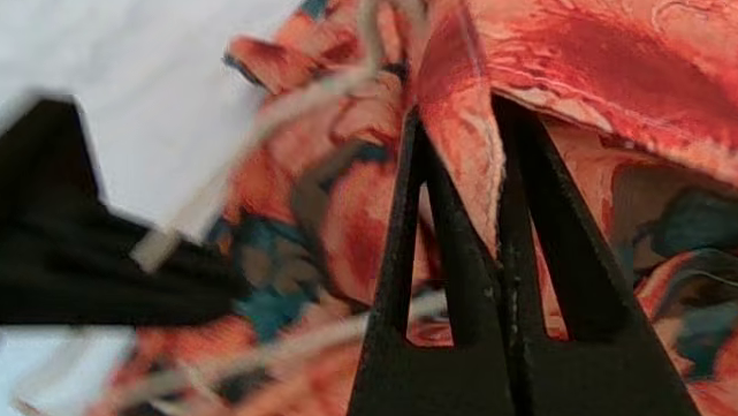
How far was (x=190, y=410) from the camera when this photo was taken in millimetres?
476

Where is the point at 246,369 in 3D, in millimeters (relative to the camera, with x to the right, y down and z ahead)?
(-75, 99, 477)

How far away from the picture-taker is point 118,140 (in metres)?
0.552

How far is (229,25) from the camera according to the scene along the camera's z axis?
566 mm

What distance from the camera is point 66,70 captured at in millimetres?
580

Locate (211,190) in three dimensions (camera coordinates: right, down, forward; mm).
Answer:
(-109, -13, 528)

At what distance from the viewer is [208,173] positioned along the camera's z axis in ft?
1.749

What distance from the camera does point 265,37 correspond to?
555mm

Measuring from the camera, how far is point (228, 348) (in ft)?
1.587

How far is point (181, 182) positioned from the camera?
53.4cm

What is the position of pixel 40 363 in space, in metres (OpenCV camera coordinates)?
(-0.214, 0.101, 0.508)

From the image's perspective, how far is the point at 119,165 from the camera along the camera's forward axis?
1.791 ft
